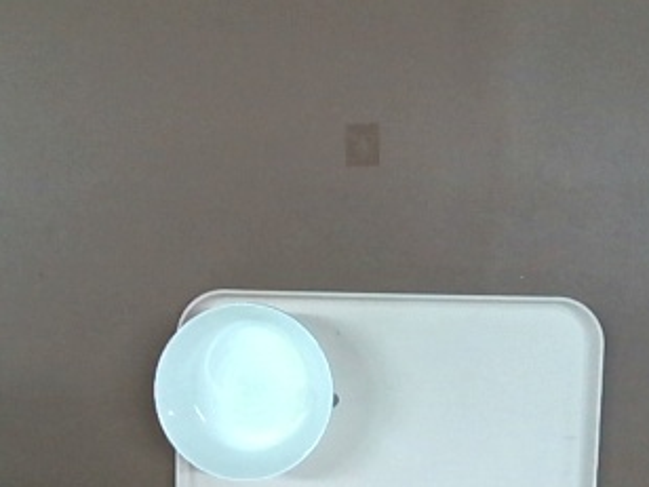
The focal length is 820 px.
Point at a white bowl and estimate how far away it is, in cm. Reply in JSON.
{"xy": [243, 372], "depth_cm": 58.3}
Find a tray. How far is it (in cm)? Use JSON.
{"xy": [449, 481], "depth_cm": 60.2}
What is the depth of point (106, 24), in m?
0.583
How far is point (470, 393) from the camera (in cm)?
59.6
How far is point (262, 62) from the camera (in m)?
0.582
